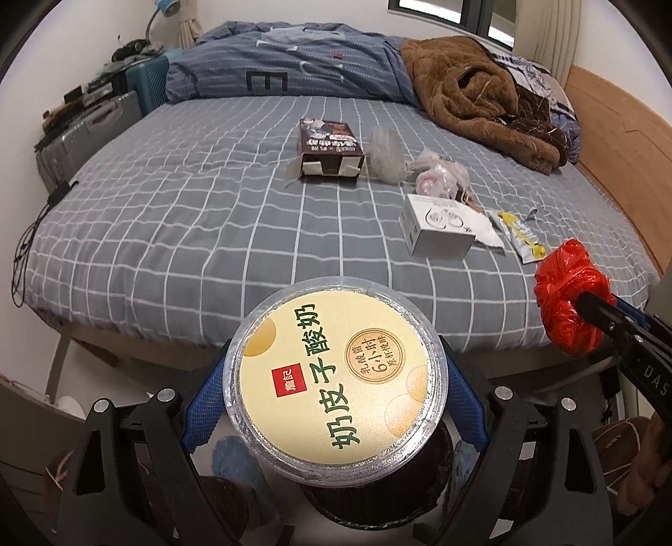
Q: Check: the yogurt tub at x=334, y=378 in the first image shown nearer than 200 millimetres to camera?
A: yes
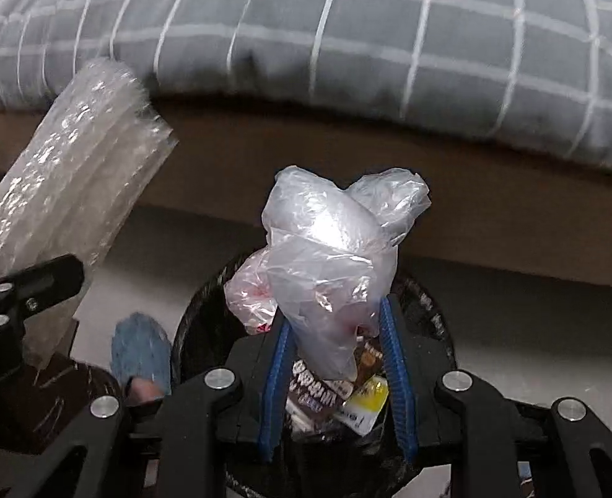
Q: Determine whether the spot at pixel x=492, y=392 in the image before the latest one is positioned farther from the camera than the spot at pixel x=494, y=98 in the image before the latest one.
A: no
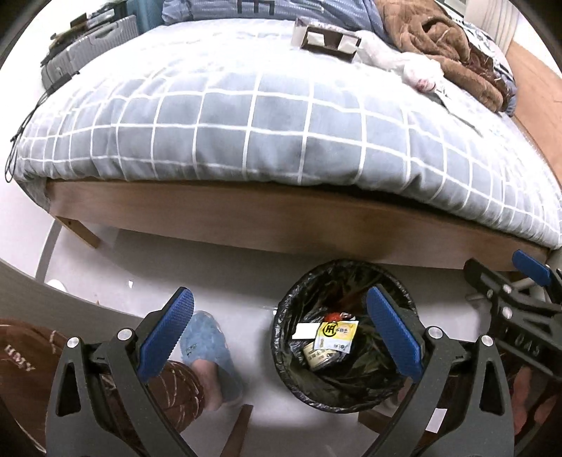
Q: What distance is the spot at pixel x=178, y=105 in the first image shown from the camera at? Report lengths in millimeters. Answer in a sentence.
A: The spot at pixel x=178, y=105 in the first image shown is at a depth of 716 millimetres.
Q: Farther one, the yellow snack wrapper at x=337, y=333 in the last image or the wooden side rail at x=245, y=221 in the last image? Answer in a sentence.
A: Of the yellow snack wrapper at x=337, y=333 in the last image and the wooden side rail at x=245, y=221 in the last image, the one with the larger depth is the yellow snack wrapper.
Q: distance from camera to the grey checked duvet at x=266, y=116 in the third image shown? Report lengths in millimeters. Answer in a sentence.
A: The distance between the lens and the grey checked duvet at x=266, y=116 in the third image shown is 165 millimetres.
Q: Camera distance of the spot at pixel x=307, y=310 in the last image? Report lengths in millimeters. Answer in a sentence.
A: Seen from the camera, the spot at pixel x=307, y=310 in the last image lies at a depth of 446 millimetres.
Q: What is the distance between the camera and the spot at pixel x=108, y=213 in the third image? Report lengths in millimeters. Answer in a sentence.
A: The estimated depth of the spot at pixel x=108, y=213 in the third image from the camera is 323 millimetres.
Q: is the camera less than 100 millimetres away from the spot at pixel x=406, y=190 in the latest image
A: no
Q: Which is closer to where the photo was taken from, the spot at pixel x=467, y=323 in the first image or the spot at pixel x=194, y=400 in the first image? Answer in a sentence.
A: Depth-wise, of the spot at pixel x=467, y=323 in the first image and the spot at pixel x=194, y=400 in the first image, the nearer is the spot at pixel x=194, y=400 in the first image.
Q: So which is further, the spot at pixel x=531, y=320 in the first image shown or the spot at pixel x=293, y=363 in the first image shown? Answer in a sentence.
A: Of the spot at pixel x=531, y=320 in the first image shown and the spot at pixel x=293, y=363 in the first image shown, the more distant from the viewpoint is the spot at pixel x=531, y=320 in the first image shown.
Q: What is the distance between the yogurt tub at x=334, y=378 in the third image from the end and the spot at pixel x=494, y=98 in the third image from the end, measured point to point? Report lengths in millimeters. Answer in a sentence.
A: The 3D distance between the yogurt tub at x=334, y=378 in the third image from the end and the spot at pixel x=494, y=98 in the third image from the end comes to 989 millimetres.
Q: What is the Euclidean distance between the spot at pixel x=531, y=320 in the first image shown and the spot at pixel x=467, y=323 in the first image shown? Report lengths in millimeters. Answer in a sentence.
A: The Euclidean distance from the spot at pixel x=531, y=320 in the first image shown to the spot at pixel x=467, y=323 in the first image shown measures 114 millimetres.
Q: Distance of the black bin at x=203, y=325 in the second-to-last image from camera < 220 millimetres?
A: no
